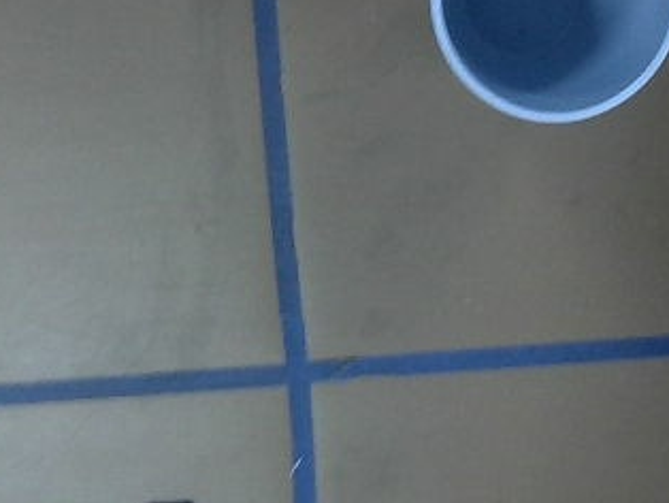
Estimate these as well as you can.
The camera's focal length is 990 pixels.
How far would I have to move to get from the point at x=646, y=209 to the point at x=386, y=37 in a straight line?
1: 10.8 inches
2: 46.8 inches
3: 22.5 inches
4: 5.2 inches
4
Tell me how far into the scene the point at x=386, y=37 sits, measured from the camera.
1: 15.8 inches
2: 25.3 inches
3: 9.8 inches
1
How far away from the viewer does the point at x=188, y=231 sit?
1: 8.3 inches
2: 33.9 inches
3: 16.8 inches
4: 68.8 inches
3
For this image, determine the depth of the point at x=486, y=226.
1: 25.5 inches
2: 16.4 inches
2
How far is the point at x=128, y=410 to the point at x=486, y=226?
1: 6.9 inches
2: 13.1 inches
1
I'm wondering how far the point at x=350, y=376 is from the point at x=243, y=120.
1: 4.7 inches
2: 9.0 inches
1
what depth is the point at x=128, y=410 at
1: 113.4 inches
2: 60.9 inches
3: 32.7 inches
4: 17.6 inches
4
